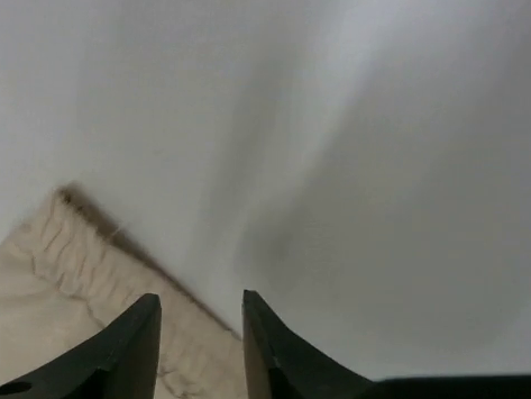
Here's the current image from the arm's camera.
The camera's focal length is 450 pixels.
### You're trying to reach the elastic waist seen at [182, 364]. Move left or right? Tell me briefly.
Relative to my fingers, the elastic waist seen at [182, 364] is on my left.

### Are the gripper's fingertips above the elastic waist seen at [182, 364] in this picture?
Yes.

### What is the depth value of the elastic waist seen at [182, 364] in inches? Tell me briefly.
In camera coordinates, the elastic waist seen at [182, 364] has a depth of 10.1 inches.

